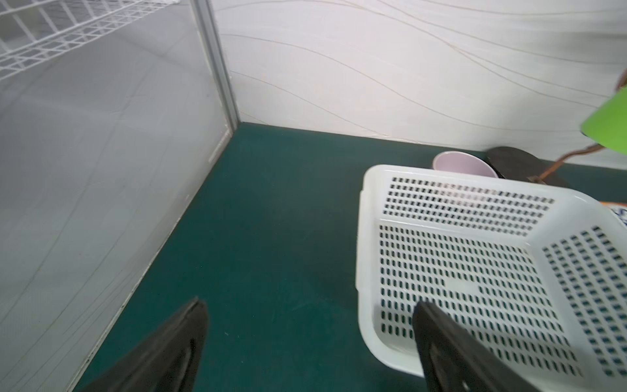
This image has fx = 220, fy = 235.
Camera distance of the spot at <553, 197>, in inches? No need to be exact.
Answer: 13 in
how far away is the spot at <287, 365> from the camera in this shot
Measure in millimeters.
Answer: 292 mm
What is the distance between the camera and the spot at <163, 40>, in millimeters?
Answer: 390 mm
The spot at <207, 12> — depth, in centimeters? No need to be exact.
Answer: 46 cm
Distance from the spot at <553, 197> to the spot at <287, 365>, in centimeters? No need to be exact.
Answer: 46 cm
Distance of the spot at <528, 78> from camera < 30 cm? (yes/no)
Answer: no
